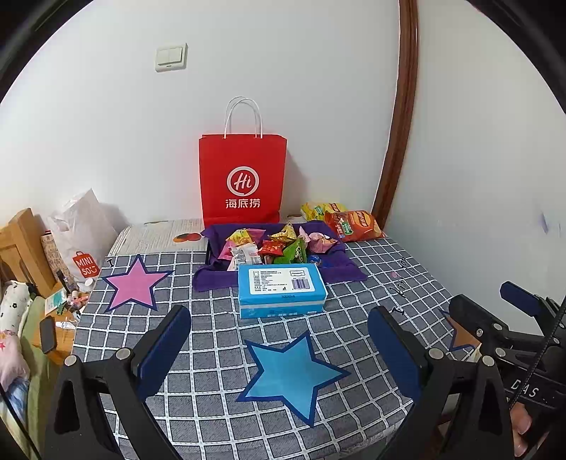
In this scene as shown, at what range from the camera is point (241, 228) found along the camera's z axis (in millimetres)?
599

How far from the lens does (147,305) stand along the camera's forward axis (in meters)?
0.366

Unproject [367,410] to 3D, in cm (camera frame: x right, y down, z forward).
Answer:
(13.0, 24.6, 23.6)

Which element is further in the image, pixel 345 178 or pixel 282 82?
pixel 345 178

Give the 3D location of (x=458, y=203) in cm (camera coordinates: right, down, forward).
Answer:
(57.2, -13.6, 51.2)

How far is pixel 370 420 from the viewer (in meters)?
0.221

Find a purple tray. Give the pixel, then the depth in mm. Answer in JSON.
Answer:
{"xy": [340, 269], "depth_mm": 476}

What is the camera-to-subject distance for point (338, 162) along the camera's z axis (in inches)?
28.55

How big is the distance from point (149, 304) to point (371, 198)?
0.880m

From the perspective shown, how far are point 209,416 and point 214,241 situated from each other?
405 mm

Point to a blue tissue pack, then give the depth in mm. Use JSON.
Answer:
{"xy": [281, 290], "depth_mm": 371}

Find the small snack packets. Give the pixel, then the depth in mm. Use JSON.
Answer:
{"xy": [269, 248], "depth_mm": 490}

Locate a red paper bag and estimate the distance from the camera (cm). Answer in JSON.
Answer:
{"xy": [242, 180], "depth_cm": 55.2}

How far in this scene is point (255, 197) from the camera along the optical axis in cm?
58.8

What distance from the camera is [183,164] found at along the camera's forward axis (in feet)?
1.892

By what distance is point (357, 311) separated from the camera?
1.361 feet

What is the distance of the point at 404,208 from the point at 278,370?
2.507 feet

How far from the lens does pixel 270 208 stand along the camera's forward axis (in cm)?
62.1

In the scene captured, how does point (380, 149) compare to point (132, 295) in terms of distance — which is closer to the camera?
point (132, 295)

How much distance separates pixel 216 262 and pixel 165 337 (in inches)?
15.66

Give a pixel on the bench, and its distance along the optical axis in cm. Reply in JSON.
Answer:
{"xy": [212, 354], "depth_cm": 30.7}

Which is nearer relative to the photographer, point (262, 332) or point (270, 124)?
point (262, 332)
